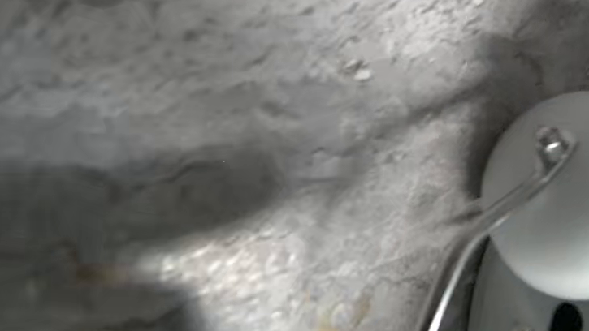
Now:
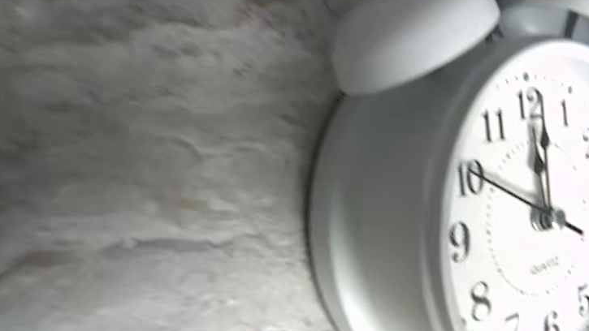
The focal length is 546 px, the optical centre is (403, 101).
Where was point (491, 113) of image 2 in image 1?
moved
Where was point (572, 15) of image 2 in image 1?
moved
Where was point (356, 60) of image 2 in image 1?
moved
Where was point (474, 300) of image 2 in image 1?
moved
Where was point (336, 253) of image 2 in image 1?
moved
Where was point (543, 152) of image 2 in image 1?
moved
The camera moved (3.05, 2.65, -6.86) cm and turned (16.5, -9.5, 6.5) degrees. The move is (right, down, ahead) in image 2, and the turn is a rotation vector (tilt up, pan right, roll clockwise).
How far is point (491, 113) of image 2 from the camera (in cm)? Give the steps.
Same point in image 1: it moved, so can't triangulate
Depth ≈ 15.4 cm
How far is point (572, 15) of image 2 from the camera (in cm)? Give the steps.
Same point in image 1: it moved, so can't triangulate
Depth ≈ 17.3 cm
